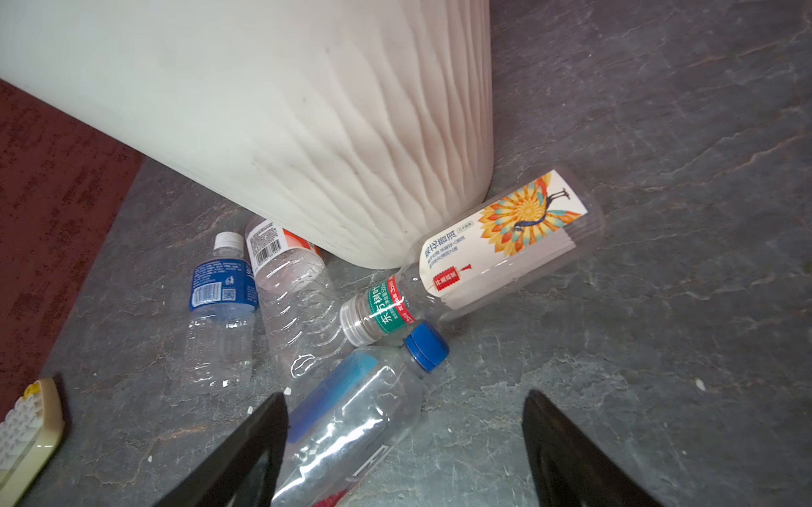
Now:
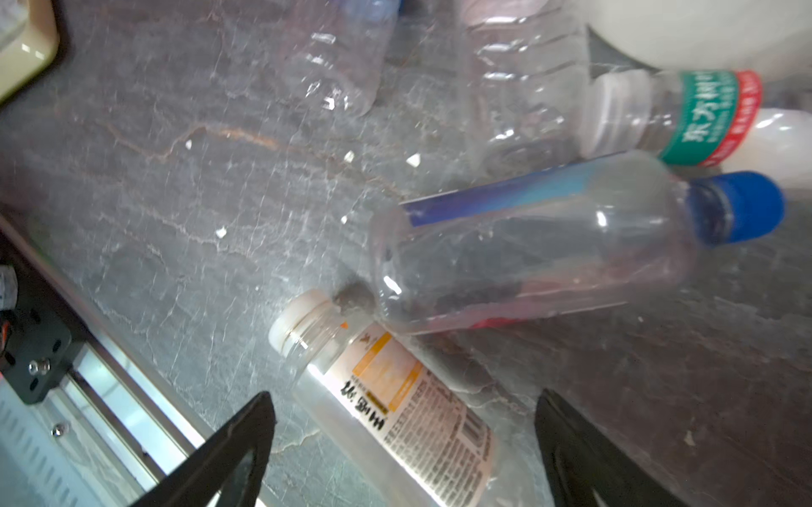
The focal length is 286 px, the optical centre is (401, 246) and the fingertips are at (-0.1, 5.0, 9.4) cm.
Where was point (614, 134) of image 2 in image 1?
[353, 334]
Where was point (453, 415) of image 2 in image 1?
out of view
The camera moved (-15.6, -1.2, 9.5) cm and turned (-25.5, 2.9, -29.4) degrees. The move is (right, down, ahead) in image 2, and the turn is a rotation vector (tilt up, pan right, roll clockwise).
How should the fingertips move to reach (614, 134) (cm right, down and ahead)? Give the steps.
In image 1: (353, 334)
Lens distortion: small
Without the rotation = (353, 334) rotated by (25.5, -2.9, 29.4) degrees = (334, 171)
Parallax in x = 334 - 614 = -280 px
Pixels from centre = 334 - 401 = -67 px
Depth = (focal length × move right - pixels from centre × move ahead) / parallax = (286 × (-15.6) - (-67) × 9.5) / (-280) = (-4461.6 - (-636.5)) / (-280) = -3825.1 / (-280) = 13.7 cm
Right of the camera ≈ 10.3 cm
Down from the camera ≈ -5.0 cm
Offset = (right, down, depth) - fingertips = (10.3, -5.0, 13.7) - (-0.1, 5.0, 9.4) = (10.4, -10.0, 4.3) cm
Between the fingers? no
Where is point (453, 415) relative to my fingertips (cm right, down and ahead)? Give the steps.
In image 1: out of view, so can't triangulate
Depth ≈ 14.0 cm
Right of the camera ≈ 2.6 cm
Down from the camera ≈ 7.8 cm
Offset = (right, down, depth) - fingertips = (2.6, 7.8, 14.0) - (-0.1, 5.0, 9.4) = (2.7, 2.8, 4.6) cm
Between the fingers? no
